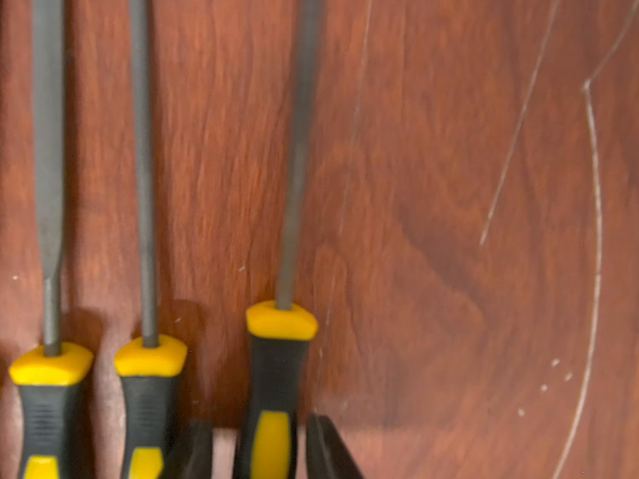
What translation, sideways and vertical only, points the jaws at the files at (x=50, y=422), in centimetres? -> 5.3 to the left / 1.0 up
